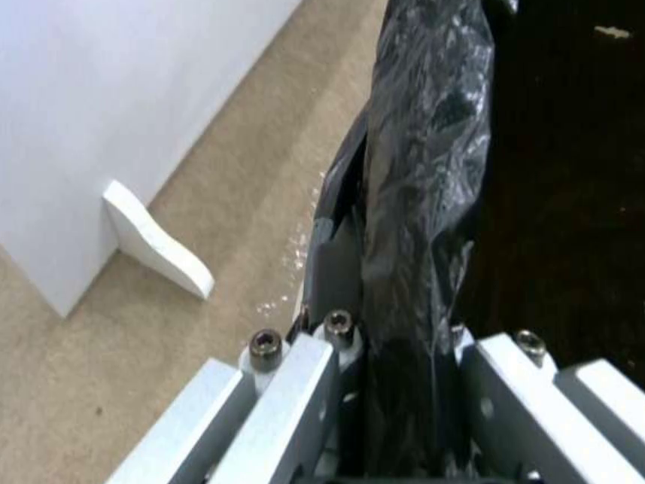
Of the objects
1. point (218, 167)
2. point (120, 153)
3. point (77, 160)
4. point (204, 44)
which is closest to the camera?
point (77, 160)

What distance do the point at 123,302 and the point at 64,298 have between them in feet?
0.236

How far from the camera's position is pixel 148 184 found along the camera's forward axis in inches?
21.46

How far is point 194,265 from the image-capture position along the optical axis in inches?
20.43

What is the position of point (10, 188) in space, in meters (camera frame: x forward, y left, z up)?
(0.356, 0.296, 0.038)

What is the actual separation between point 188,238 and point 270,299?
0.480ft

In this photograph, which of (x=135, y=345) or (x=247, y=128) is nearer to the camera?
(x=135, y=345)

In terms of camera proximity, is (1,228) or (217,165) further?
(217,165)

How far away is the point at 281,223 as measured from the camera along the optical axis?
24.10 inches

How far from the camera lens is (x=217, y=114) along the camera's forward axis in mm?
667

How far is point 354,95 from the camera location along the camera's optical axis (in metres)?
0.767

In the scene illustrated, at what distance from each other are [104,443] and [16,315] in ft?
0.604

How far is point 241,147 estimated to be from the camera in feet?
2.166

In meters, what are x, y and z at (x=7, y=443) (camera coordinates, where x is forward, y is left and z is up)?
(0.438, 0.364, -0.175)

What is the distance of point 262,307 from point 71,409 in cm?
25.1

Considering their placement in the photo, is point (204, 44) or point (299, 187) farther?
point (299, 187)

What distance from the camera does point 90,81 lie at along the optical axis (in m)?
0.398

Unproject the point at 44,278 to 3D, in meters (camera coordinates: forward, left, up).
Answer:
(0.425, 0.316, -0.031)

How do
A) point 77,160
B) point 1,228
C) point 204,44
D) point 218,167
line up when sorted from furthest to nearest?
1. point 218,167
2. point 204,44
3. point 77,160
4. point 1,228

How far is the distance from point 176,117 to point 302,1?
17.67 inches

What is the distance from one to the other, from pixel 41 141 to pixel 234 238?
26.8 cm

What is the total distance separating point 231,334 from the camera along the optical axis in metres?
0.526

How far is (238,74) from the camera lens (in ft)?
2.264
